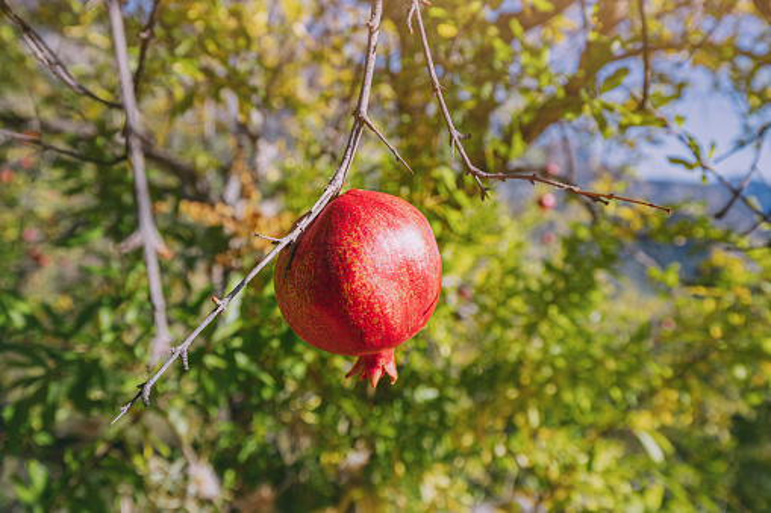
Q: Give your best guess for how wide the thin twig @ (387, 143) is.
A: 0.2 cm
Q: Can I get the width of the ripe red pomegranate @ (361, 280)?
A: 8.7 cm
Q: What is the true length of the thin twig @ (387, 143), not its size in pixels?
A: 3.6 cm
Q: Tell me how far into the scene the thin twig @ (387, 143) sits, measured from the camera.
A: 25.2 cm
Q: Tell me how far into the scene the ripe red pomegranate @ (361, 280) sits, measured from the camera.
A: 27.8 cm
